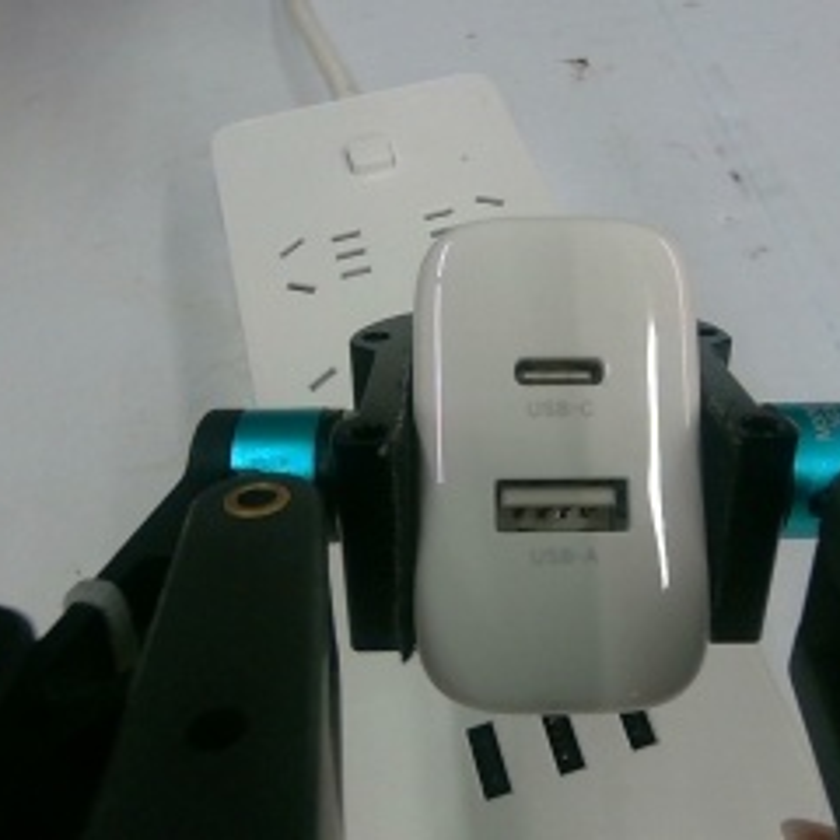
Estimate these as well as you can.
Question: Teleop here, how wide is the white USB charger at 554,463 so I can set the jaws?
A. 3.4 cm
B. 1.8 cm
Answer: A.

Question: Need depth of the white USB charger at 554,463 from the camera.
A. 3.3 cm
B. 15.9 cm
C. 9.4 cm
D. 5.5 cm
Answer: C.

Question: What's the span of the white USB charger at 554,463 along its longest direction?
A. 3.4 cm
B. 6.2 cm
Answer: B.

